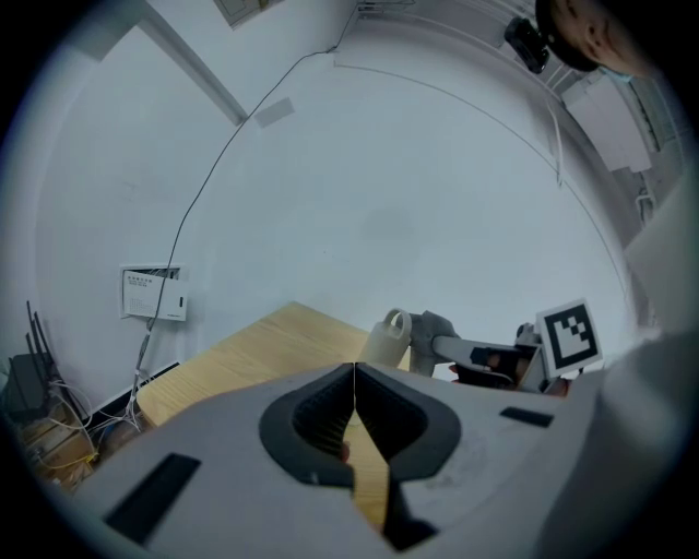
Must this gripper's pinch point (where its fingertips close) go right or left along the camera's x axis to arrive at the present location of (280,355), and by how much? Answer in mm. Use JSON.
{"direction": "left", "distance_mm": 163}

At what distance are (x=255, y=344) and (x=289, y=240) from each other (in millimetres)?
458

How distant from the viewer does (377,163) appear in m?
0.609

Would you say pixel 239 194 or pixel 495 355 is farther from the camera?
pixel 239 194

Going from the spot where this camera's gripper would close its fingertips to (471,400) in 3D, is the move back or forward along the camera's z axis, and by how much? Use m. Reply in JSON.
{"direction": "back", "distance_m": 0.059}

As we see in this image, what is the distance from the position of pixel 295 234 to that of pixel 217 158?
1.823 feet

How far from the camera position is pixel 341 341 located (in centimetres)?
51.2

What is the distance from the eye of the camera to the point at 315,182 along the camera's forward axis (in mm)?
631

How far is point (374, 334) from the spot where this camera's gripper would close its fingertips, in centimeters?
12.3

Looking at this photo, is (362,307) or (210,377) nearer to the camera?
(210,377)

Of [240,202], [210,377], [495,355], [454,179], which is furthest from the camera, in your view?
[240,202]

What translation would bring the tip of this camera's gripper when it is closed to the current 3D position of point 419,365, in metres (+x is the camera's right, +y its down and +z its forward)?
(0.090, 0.065, 0.095)

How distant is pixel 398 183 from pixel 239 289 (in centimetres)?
85.2

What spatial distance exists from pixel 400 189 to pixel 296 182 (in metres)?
0.444

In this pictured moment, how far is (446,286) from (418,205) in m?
0.358

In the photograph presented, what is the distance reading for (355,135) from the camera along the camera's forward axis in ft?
1.972

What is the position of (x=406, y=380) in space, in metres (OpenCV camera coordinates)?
(0.032, 0.055, 0.081)

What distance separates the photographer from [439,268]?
2.075 feet

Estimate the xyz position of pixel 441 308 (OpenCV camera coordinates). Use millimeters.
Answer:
(394, 118, 647)

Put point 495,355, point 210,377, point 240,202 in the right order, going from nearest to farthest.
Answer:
point 495,355
point 210,377
point 240,202

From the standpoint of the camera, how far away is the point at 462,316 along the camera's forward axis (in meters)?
0.644

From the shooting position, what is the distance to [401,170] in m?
0.605

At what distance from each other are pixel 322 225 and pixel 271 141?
538 mm

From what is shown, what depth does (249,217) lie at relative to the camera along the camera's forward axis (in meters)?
0.656

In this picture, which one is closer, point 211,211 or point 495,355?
point 495,355

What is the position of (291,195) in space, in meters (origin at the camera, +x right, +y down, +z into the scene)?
(-0.253, -0.368, 0.641)

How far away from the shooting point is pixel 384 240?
0.638m
